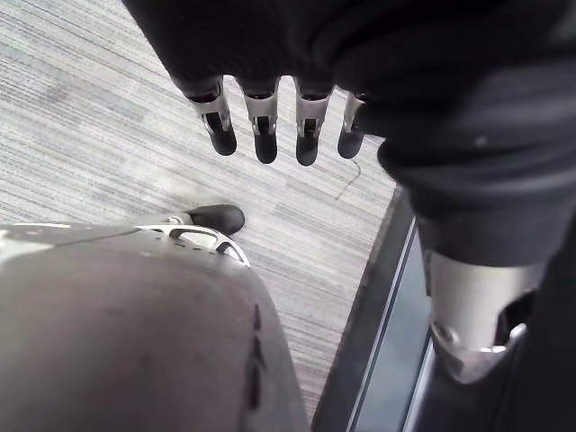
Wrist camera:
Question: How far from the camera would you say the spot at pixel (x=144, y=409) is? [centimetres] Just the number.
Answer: 6.9

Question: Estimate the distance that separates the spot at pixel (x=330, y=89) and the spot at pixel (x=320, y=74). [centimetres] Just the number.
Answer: 3.0

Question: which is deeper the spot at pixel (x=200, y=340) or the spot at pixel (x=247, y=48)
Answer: spot at pixel (x=200, y=340)

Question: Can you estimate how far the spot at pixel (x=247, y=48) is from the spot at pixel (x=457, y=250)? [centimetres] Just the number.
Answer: 7.8

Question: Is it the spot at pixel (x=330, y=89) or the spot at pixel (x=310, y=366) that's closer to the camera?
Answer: spot at pixel (x=330, y=89)

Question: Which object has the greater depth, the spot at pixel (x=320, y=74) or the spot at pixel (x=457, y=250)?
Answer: spot at pixel (x=320, y=74)

